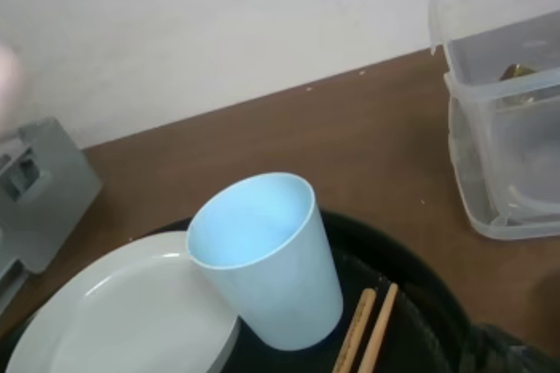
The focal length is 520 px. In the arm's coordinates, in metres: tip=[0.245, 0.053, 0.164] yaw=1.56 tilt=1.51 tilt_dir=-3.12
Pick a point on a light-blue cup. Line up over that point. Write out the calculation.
Light-blue cup: at (256, 231)
Where the gripper would land: below the picture
Offset right in the picture ~ -0.025 m
Offset up in the picture ~ 0.198 m
Picture right, in the arm's axes = (cos(yaw), sin(yaw)) = (cos(1.56), sin(1.56)) = (0.011, 1.000)
Picture up, in the arm's axes = (-sin(yaw), cos(yaw)) = (-1.000, 0.011)
Move = offset right * picture right + offset up * picture up = -0.025 * (0.011, 1.000) + 0.198 * (-1.000, 0.011) = (-0.198, -0.023) m
Goal = tip + move = (0.245, 0.053) + (-0.198, -0.023) = (0.047, 0.030) m
Length of the move = sqrt((-0.198)**2 + (-0.023)**2) = 0.199 m
Lined up to begin with (within 0.02 m)? 0.199 >= 0.02, so no
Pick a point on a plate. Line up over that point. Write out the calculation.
Plate: at (128, 340)
Where the gripper would land: below the picture
Offset right in the picture ~ -0.147 m
Offset up in the picture ~ 0.201 m
Picture right, in the arm's axes = (cos(yaw), sin(yaw)) = (cos(1.56), sin(1.56)) = (0.011, 1.000)
Picture up, in the arm's axes = (-sin(yaw), cos(yaw)) = (-1.000, 0.011)
Move = offset right * picture right + offset up * picture up = -0.147 * (0.011, 1.000) + 0.201 * (-1.000, 0.011) = (-0.203, -0.145) m
Goal = tip + move = (0.245, 0.053) + (-0.203, -0.145) = (0.042, -0.092) m
Length of the move = sqrt((-0.203)**2 + (-0.145)**2) = 0.249 m
Lined up to begin with (within 0.02 m)? 0.249 >= 0.02, so no
